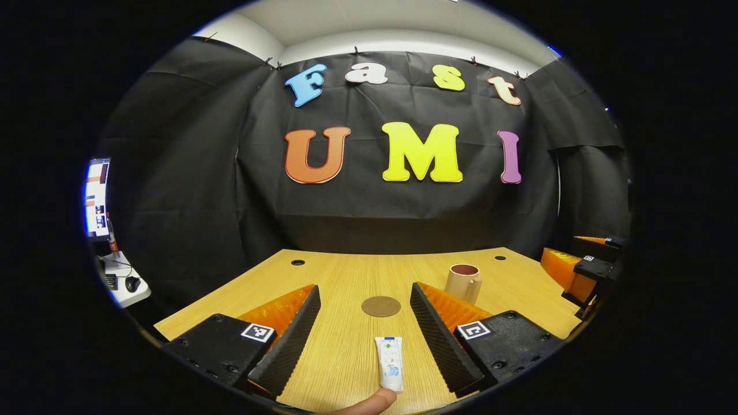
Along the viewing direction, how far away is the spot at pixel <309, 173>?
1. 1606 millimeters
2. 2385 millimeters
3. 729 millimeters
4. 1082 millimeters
3. 729 millimeters
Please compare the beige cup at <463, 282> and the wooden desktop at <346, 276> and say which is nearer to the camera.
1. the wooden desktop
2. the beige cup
2. the beige cup
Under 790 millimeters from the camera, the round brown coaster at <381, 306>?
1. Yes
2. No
1. Yes
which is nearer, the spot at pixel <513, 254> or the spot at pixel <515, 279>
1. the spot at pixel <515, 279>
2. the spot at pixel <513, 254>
1. the spot at pixel <515, 279>
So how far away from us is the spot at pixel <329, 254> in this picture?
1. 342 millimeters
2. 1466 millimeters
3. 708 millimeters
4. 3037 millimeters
3. 708 millimeters
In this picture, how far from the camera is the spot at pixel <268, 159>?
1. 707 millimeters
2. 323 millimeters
1. 707 millimeters
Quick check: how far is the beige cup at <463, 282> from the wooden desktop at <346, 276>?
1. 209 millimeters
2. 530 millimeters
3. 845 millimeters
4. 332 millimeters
4. 332 millimeters
